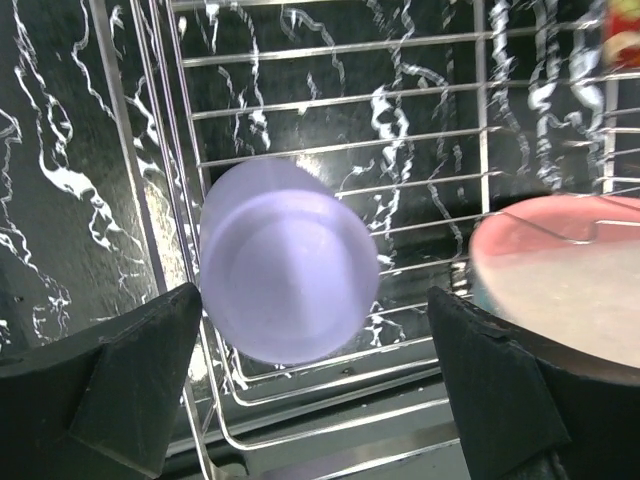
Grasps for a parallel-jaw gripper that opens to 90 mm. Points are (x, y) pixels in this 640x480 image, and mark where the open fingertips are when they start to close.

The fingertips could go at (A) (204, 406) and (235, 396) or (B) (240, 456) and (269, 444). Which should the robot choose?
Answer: A

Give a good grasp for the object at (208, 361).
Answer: [[199, 399], [235, 387]]

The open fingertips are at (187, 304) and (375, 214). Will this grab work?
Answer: Yes

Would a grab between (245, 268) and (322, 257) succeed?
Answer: No

